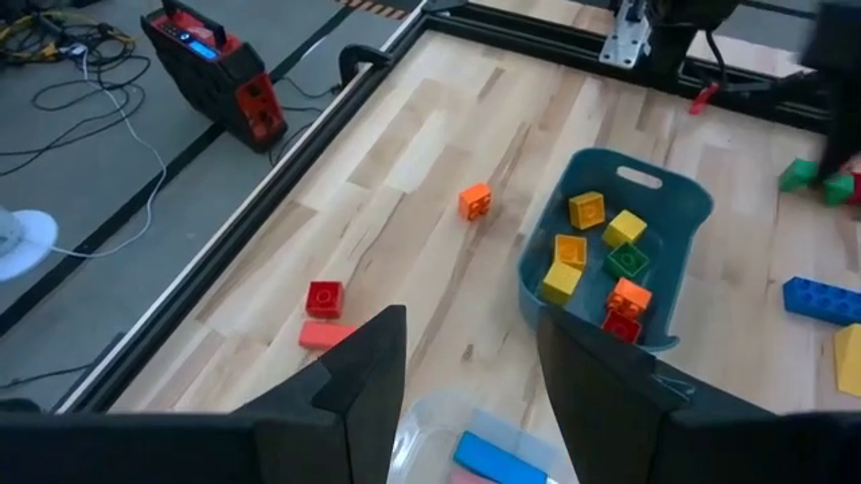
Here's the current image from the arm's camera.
After swapping the positions of the yellow block @ (626, 227) and the orange block @ (474, 202) in an editor, which side of the yellow block @ (626, 227) is the orange block @ (474, 202) on, right or left?
Answer: Right
If a detector's box slid from the yellow block @ (626, 227) onto the red cube @ (324, 304) by mistake, did it slide right or left?
Answer: Left
Calling sorted(objects, key=lambda o: o.y) on pixel coordinates with y pointing down, which is last, the red cube @ (324, 304) or the yellow block @ (626, 227)?
Answer: The red cube
Would a small pan to the left move the teal tray @ (643, 188) closer to the edge of the picture?
Answer: Yes
